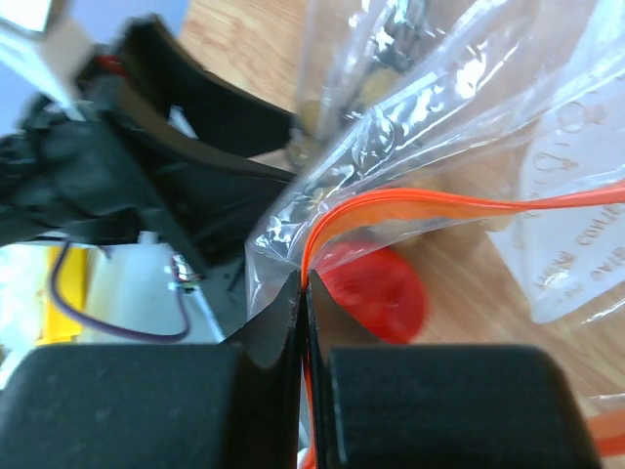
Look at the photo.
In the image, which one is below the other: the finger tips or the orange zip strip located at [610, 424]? The orange zip strip located at [610, 424].
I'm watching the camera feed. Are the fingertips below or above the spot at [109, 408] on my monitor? Above.
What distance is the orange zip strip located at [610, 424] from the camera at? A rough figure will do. About 15 cm.
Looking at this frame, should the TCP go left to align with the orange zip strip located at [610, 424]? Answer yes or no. No.
